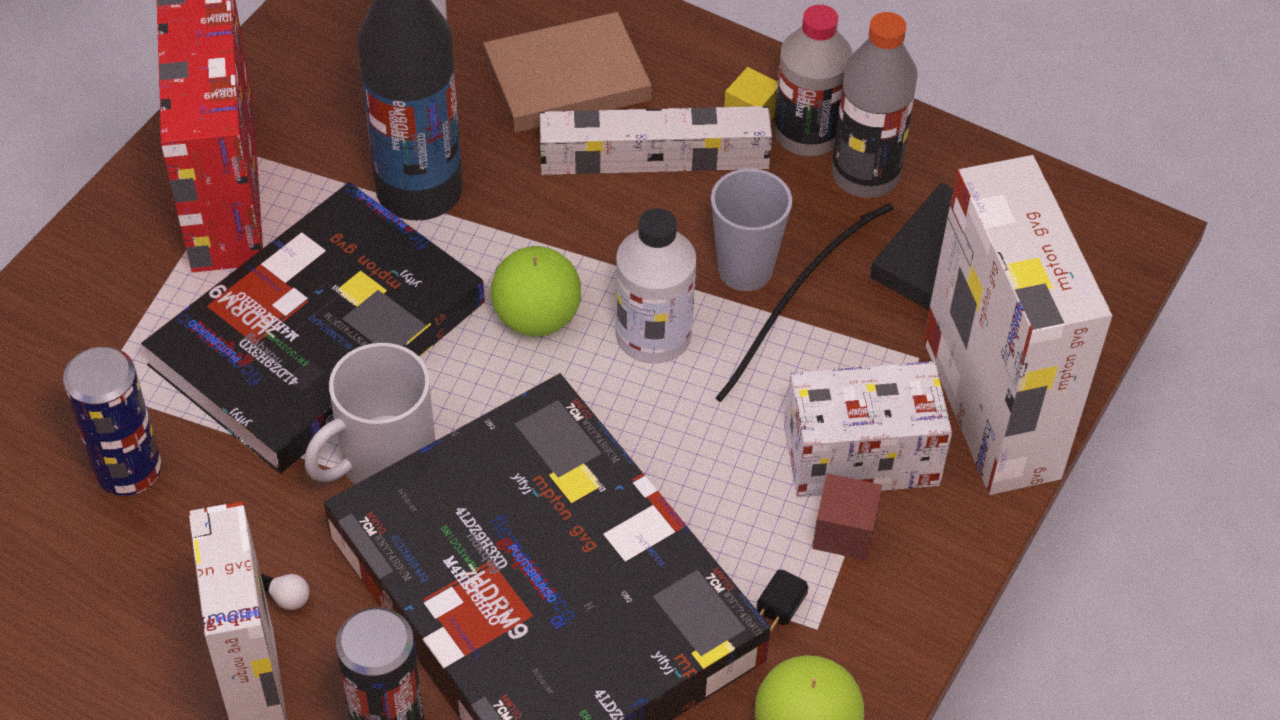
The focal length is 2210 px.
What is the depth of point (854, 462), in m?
1.713
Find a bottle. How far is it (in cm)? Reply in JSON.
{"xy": [875, 110], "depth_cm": 184.4}
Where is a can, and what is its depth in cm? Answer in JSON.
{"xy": [113, 420], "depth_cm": 165.1}
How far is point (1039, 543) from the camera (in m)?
2.459
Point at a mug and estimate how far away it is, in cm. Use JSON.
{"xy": [374, 396], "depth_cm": 175.7}
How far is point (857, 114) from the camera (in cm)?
185.7
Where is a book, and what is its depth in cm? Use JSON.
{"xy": [309, 320], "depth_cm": 180.4}
